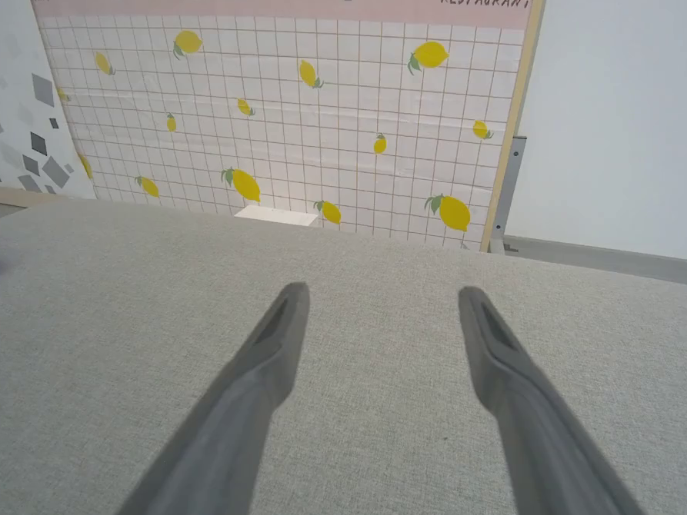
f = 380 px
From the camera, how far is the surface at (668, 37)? 0.780m.
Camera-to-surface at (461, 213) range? 0.950m.
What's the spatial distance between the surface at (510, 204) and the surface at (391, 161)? 0.394m.
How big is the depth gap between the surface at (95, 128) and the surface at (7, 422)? 0.887m.
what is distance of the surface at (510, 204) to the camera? 1.068m.
